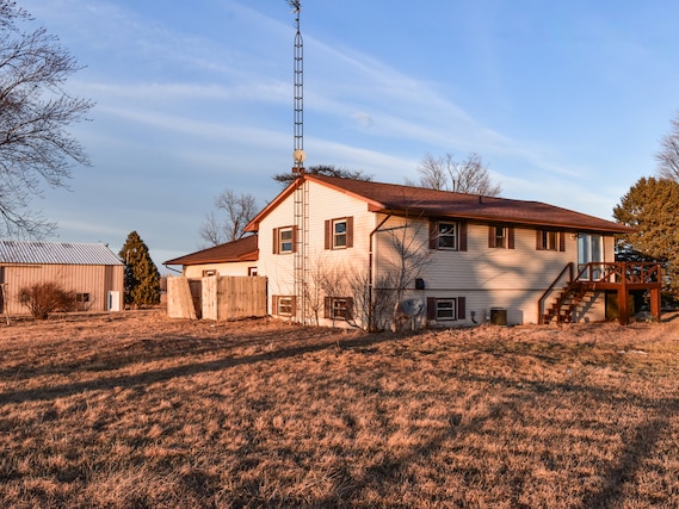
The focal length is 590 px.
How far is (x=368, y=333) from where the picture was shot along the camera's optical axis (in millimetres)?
17203

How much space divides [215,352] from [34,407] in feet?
17.1

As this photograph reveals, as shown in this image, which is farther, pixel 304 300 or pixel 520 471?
pixel 304 300

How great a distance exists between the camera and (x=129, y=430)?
6.34 m

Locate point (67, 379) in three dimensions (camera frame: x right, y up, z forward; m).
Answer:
(-4.36, -2.01, 9.64)

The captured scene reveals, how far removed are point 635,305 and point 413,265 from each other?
1272 centimetres

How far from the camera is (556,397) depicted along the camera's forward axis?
8.07 metres

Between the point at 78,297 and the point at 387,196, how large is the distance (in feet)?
80.0

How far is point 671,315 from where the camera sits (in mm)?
25410

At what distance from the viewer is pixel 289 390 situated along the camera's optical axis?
28.2 feet

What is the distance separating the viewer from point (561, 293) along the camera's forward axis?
22016 millimetres

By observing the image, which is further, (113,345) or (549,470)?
(113,345)

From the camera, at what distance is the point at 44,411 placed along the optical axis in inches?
288

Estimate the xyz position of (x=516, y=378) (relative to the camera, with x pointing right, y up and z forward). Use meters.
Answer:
(2.92, -2.05, 9.73)

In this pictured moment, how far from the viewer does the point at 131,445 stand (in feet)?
19.1

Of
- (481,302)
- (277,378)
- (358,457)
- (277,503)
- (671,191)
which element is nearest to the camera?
(277,503)

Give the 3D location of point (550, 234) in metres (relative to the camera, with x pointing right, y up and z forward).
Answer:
(7.83, 0.75, 21.82)

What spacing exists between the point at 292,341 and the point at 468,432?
355 inches

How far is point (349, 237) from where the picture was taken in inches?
746

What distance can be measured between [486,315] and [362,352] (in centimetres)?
853

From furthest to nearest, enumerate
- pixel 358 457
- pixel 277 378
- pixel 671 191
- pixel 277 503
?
1. pixel 671 191
2. pixel 277 378
3. pixel 358 457
4. pixel 277 503

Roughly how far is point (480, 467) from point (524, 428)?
1522mm

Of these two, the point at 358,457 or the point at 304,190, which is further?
the point at 304,190
